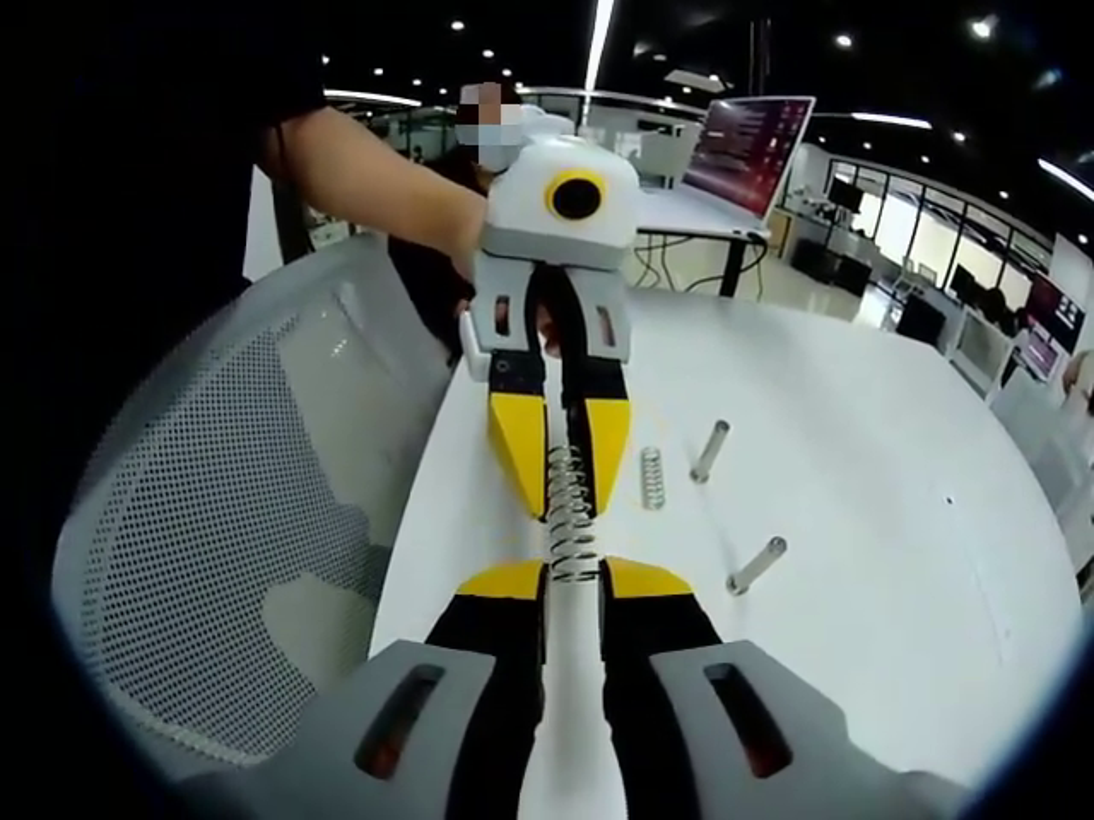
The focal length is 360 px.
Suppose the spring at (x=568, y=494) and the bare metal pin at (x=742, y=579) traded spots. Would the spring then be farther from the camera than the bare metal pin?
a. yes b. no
a
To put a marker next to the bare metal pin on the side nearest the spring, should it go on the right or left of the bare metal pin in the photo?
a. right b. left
b
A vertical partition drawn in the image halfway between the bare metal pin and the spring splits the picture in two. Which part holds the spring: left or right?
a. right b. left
b
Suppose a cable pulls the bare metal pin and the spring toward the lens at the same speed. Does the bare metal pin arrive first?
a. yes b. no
b
